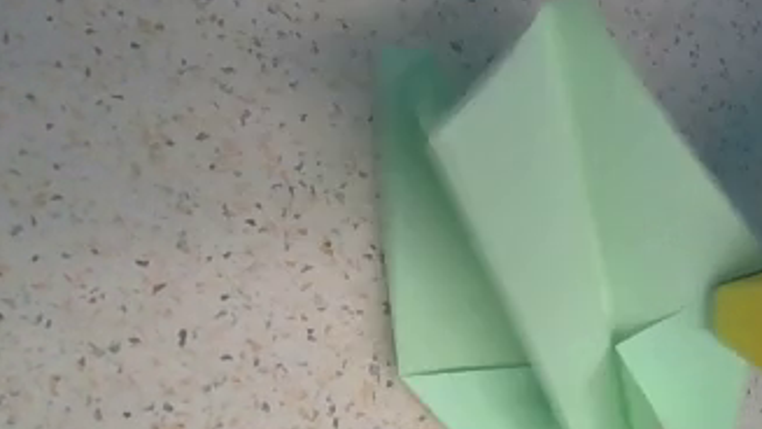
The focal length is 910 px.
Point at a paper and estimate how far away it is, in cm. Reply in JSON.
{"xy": [562, 238], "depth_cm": 24.8}
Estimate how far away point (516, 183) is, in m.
0.239
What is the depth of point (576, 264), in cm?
25.0
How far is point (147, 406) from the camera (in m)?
0.229
